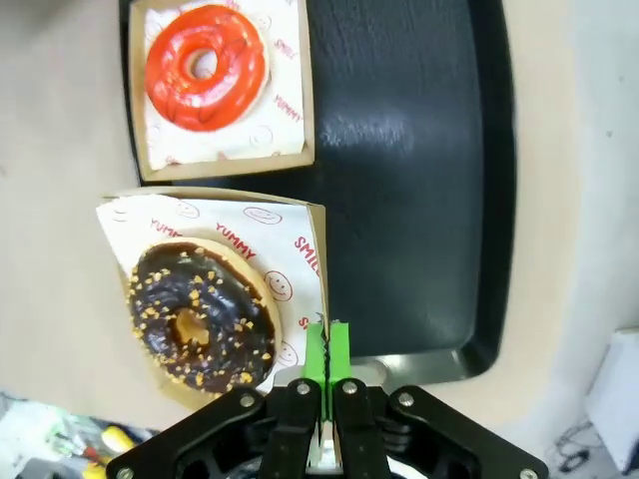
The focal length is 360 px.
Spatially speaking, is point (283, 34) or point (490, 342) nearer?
point (283, 34)

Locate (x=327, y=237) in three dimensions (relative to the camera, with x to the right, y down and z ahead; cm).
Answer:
(0.6, -0.9, 28.7)

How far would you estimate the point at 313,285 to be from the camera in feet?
0.505

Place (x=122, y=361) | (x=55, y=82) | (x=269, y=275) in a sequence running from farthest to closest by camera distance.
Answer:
1. (x=122, y=361)
2. (x=55, y=82)
3. (x=269, y=275)

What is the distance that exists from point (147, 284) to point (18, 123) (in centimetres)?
31.4

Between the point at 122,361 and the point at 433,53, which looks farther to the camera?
the point at 122,361

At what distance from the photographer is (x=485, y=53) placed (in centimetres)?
22.3

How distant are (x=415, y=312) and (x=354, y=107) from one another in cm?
17.8

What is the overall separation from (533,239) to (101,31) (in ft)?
1.409

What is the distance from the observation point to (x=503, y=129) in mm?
231

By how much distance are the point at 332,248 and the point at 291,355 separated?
0.135 m

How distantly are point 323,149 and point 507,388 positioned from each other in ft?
1.014

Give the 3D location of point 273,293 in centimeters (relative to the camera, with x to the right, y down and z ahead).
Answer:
(-2.1, 2.0, 15.5)

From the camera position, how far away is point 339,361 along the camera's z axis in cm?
12.0

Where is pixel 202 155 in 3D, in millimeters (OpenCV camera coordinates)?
(-88, -69, 254)

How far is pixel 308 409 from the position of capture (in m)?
0.092

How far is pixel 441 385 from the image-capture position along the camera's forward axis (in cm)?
33.6

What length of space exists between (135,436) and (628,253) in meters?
1.770

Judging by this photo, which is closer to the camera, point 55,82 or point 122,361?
point 55,82

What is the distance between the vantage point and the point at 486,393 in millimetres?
338

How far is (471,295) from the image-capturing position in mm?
297

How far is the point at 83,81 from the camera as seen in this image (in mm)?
259

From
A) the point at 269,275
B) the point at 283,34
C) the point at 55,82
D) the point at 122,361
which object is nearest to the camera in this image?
the point at 269,275
